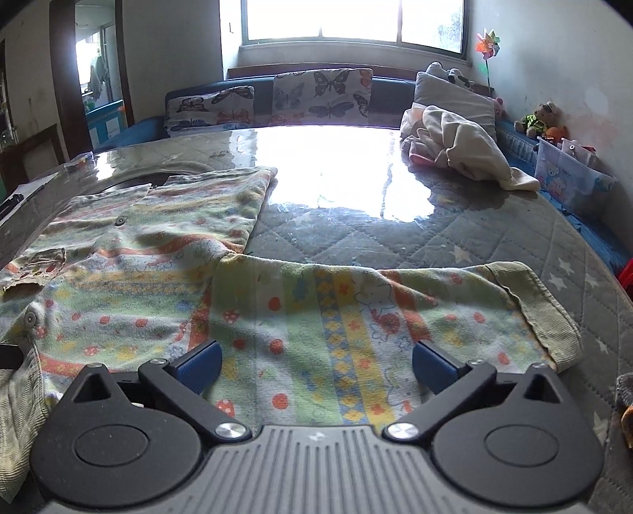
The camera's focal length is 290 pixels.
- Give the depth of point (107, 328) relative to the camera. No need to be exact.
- About 16 cm.
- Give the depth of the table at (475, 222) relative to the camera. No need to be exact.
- About 26 cm.
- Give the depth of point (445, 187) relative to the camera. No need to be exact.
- About 33 cm.
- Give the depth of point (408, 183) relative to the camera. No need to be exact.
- About 33 cm.
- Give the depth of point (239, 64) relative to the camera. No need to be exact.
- About 195 cm.
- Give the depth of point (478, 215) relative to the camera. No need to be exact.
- About 27 cm.
